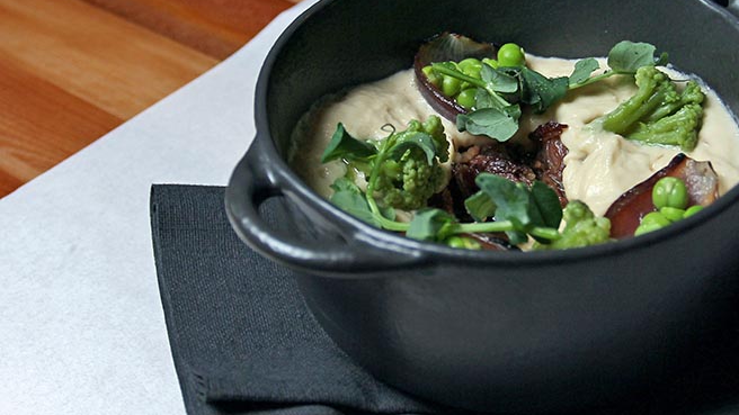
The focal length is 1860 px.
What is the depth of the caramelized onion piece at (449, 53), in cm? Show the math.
Edges: (490, 43), (447, 120)
True span: about 3.3 cm
Span in the image = sqrt((490 - 447)^2 + (120 - 43)^2) = 88 px
Distance = focal length * true span / span in the image = 1860 * 3.3 / 88 = 69.8 cm
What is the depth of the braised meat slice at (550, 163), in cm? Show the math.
Edges: (560, 124), (564, 205)
True span: about 2.9 cm
Span in the image = sqrt((564 - 560)^2 + (205 - 124)^2) = 81 px
Distance = focal length * true span / span in the image = 1860 * 2.9 / 81 = 66.6 cm
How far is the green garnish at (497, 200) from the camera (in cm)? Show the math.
Edges: (327, 144), (609, 238)
True span: about 9.7 cm
Span in the image = sqrt((609 - 327)^2 + (238 - 144)^2) = 297 px
Distance = focal length * true span / span in the image = 1860 * 9.7 / 297 = 60.7 cm
